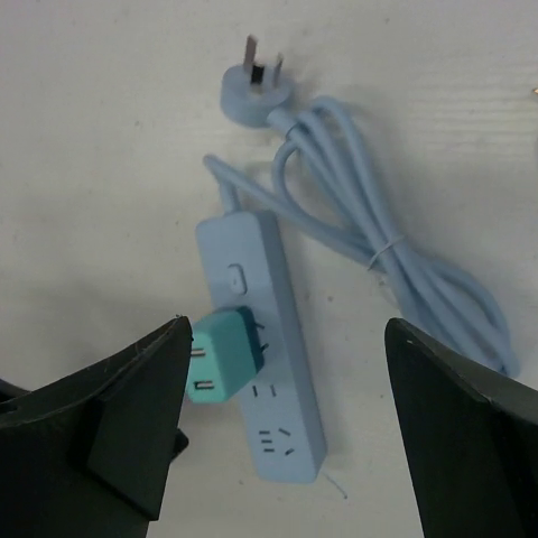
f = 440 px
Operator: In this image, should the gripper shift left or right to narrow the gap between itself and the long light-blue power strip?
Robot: Left.
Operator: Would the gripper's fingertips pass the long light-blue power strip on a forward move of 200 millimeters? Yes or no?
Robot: Yes.
